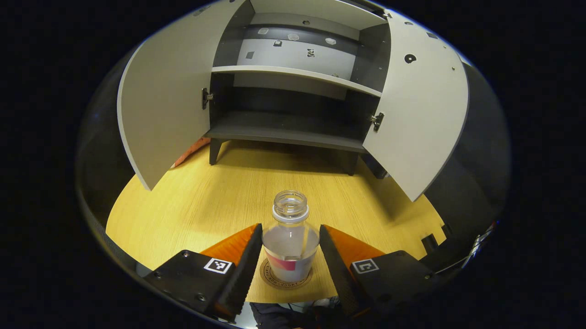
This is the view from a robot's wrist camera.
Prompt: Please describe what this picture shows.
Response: A wide-angle view shows a gripper with orange and black fingers around a clear, open bottle on a light wooden surface, with an open white-doored cabinet behind it.

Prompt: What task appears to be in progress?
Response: Grasping or placing a bottle

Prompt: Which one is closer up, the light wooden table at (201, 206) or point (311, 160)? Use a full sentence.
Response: For the light wooden table at (201, 206) versus point (311, 160), closer to the camera is the light wooden table at (201, 206).

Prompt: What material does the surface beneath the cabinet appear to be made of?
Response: Light-coloured wood

